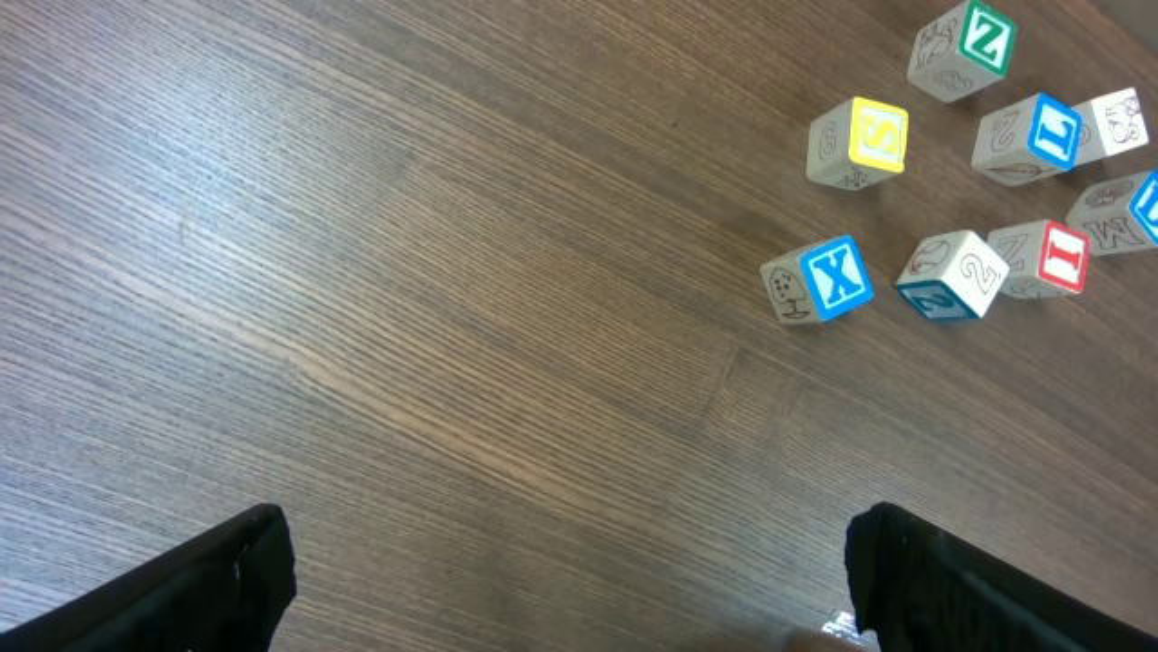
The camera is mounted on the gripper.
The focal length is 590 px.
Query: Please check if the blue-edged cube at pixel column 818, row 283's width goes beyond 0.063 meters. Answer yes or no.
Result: no
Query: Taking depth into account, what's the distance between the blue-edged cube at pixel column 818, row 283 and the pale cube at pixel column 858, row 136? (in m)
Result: 0.070
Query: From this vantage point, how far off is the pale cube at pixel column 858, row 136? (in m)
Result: 0.257
